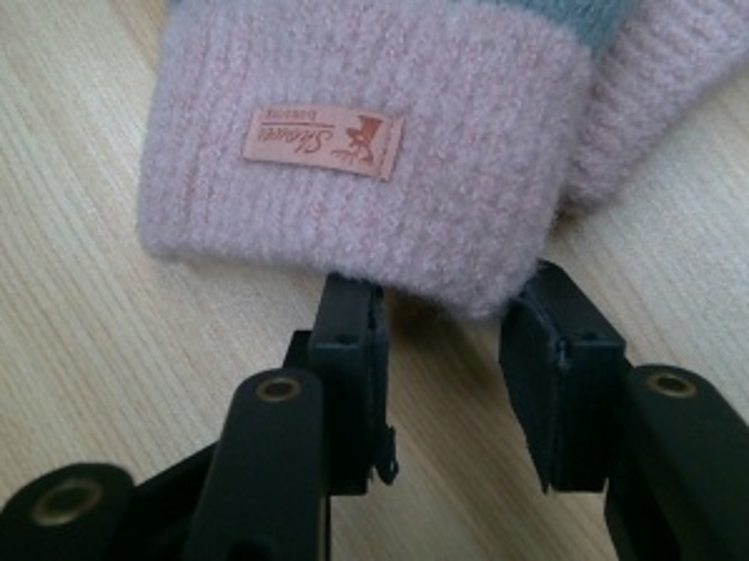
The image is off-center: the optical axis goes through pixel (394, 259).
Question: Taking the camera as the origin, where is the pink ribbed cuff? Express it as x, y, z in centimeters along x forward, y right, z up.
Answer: (9.6, -0.5, 1.1)

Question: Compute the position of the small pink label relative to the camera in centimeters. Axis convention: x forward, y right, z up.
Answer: (9.7, -1.3, 2.1)

